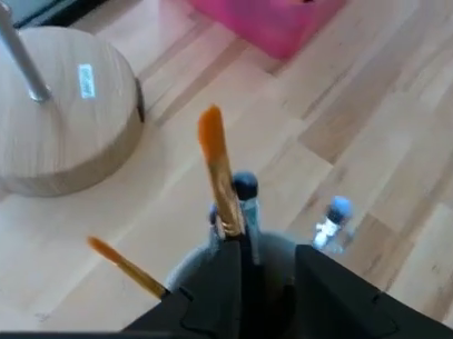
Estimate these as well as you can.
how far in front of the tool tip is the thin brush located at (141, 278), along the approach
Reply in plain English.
5 inches from the fingertips.
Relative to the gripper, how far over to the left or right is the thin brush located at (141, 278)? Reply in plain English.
Close to 3 inches to the left.
